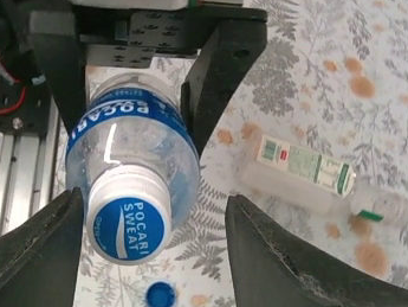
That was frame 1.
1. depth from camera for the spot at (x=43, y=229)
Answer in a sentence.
The estimated depth of the spot at (x=43, y=229) from the camera is 4.1 inches.
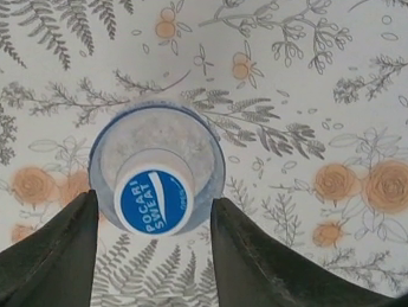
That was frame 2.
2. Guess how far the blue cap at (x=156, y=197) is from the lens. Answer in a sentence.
The blue cap at (x=156, y=197) is at a depth of 6.6 inches.
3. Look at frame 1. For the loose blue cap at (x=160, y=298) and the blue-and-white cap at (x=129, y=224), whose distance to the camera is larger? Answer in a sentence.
Looking at the loose blue cap at (x=160, y=298) and the blue-and-white cap at (x=129, y=224), the one further back is the loose blue cap.
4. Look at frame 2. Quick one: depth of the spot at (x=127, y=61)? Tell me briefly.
The depth of the spot at (x=127, y=61) is 12.3 inches.
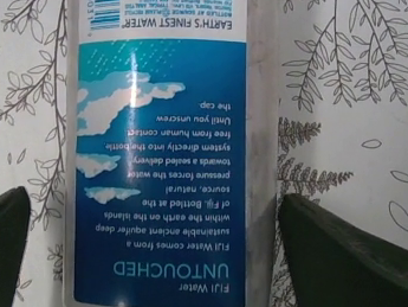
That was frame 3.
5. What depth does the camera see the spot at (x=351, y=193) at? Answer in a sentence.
The picture puts the spot at (x=351, y=193) at a depth of 6.5 inches.
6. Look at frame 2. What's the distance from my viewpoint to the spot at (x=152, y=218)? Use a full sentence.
The camera's distance to the spot at (x=152, y=218) comes out to 6.7 inches.
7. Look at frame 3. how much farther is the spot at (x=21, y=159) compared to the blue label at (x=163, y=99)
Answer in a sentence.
The additional distance from the camera to the spot at (x=21, y=159), beyond the blue label at (x=163, y=99), is 2.2 inches.
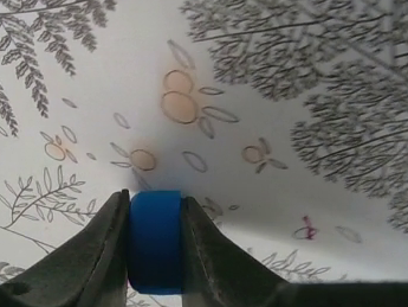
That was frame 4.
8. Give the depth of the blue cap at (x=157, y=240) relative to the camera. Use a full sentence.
The camera's distance to the blue cap at (x=157, y=240) comes out to 5.2 inches.
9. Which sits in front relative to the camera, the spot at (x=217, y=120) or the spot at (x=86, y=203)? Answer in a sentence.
Measured from the camera, the closer of the spot at (x=217, y=120) and the spot at (x=86, y=203) is the spot at (x=217, y=120).
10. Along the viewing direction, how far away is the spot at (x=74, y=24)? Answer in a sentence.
By my estimate, the spot at (x=74, y=24) is 5.1 inches from the camera.
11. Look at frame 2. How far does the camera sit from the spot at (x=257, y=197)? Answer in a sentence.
Along the camera's viewing axis, the spot at (x=257, y=197) is 13.4 inches out.
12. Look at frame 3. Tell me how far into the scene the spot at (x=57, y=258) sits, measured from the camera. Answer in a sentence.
The estimated depth of the spot at (x=57, y=258) from the camera is 6.3 inches.
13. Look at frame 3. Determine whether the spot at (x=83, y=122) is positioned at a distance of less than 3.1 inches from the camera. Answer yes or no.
no
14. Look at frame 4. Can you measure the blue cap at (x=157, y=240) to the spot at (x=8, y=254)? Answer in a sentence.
The direct distance between the blue cap at (x=157, y=240) and the spot at (x=8, y=254) works out to 4.0 inches.
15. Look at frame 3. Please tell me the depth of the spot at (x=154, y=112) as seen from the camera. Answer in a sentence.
From the lens, the spot at (x=154, y=112) is about 4.1 inches away.
